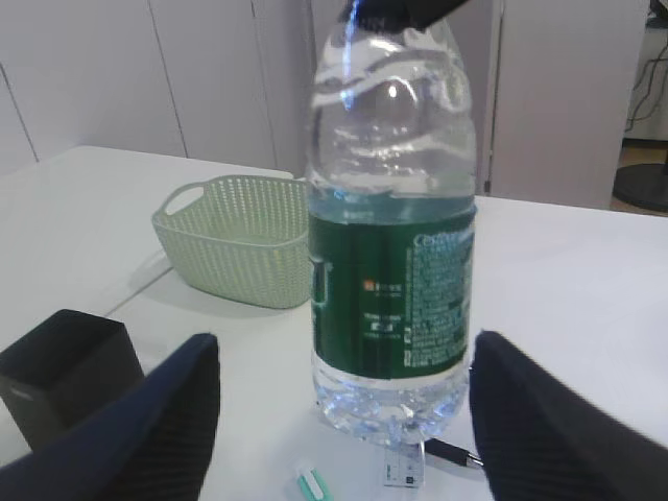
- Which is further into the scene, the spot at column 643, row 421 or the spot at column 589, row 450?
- the spot at column 643, row 421
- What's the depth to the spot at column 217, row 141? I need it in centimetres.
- 153.5 cm
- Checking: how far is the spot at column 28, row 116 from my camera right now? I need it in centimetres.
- 104.1 cm
